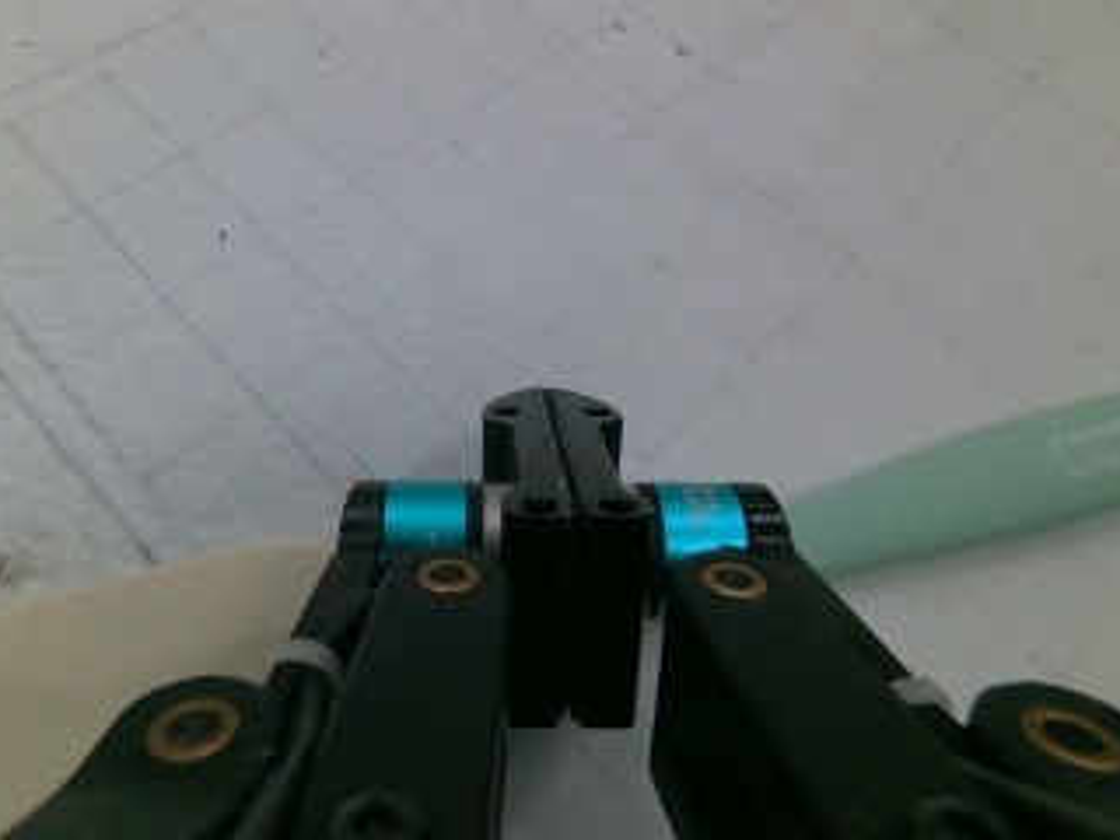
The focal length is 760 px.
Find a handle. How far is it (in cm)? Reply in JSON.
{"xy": [992, 474], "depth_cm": 12.2}
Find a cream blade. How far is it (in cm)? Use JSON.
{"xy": [82, 649], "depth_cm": 8.6}
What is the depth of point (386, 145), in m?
0.141
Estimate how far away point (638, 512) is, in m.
0.076
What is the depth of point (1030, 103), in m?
0.169
